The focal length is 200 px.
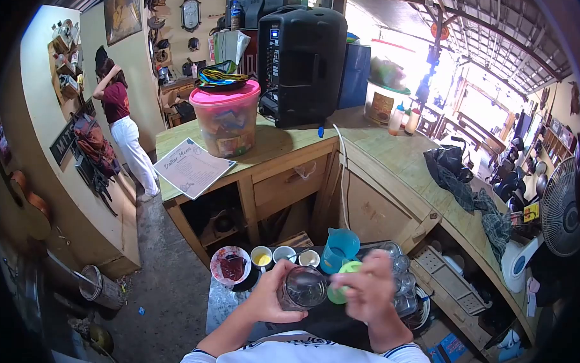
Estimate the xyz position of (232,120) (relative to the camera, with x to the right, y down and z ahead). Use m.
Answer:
(-0.195, -0.203, 0.621)

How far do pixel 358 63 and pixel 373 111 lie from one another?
0.387 m

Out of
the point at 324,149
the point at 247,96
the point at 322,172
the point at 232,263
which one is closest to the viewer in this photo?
the point at 247,96

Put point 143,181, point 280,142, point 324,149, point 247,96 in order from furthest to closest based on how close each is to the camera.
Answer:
point 143,181 → point 324,149 → point 280,142 → point 247,96

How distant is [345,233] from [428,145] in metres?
0.735

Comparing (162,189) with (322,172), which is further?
(322,172)

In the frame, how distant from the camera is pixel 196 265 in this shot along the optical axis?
1426 millimetres

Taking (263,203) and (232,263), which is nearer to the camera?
(232,263)

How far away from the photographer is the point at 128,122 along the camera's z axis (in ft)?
4.459

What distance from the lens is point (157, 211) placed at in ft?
5.861

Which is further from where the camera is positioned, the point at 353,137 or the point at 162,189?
the point at 353,137

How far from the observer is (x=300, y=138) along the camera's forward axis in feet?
2.728

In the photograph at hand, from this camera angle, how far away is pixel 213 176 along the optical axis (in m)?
0.635

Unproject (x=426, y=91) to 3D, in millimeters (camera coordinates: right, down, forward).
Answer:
(2795, -1821, 2993)

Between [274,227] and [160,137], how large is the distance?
79.7 cm

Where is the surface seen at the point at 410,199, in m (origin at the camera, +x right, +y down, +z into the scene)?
(0.467, 0.071, 0.660)

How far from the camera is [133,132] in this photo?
4.587 feet

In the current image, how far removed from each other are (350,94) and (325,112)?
1.278ft

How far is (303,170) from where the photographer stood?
2.791ft

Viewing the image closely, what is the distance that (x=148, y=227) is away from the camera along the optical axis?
164.0 centimetres

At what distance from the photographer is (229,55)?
110.5cm

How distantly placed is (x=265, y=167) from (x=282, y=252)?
34.3 centimetres

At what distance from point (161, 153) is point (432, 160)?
4.055 ft
